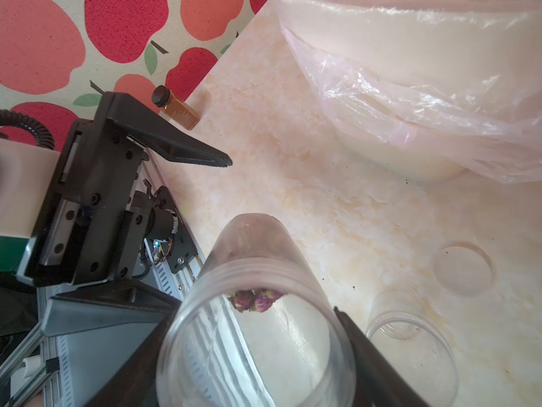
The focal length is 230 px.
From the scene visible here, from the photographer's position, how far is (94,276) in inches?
5.13

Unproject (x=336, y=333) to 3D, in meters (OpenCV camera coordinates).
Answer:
(0.024, 0.044, 0.087)

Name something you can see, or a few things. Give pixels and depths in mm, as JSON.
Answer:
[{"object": "amber bottle", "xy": [179, 109], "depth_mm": 504}]

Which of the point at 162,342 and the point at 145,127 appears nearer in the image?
the point at 162,342

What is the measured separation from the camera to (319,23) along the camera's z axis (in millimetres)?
150

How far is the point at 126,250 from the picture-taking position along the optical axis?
5.63 inches

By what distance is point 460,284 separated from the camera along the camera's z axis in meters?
0.298

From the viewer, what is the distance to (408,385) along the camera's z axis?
0.214 feet

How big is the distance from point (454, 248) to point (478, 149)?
197 mm

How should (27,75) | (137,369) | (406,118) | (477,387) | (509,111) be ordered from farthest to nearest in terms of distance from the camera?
(27,75) → (477,387) → (406,118) → (509,111) → (137,369)

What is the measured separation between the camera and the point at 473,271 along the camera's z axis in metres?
0.296

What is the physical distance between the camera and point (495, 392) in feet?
0.881

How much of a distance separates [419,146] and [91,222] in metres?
0.224

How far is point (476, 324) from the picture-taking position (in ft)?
0.934

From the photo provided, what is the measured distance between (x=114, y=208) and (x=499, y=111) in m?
0.226

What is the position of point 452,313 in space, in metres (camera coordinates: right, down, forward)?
(0.216, 0.123, 0.295)

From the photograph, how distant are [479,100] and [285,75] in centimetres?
40.6

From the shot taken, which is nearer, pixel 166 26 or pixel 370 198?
pixel 370 198
